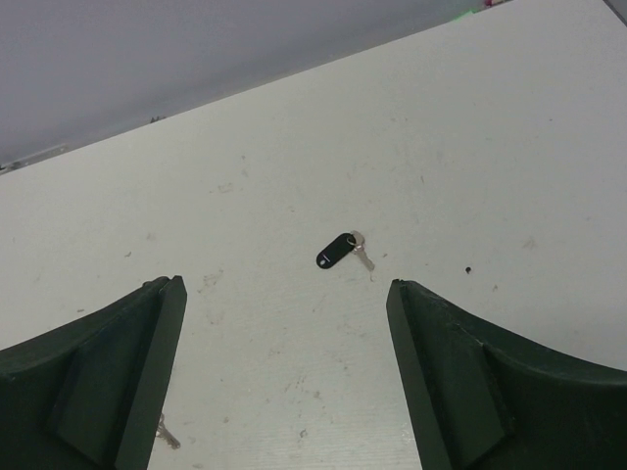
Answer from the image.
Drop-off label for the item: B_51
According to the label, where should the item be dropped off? The item should be dropped off at B_51.
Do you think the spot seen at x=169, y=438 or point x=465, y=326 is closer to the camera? Point x=465, y=326.
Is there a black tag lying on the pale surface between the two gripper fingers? Yes, a black tag is lying there.
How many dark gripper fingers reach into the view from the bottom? Two fingers.
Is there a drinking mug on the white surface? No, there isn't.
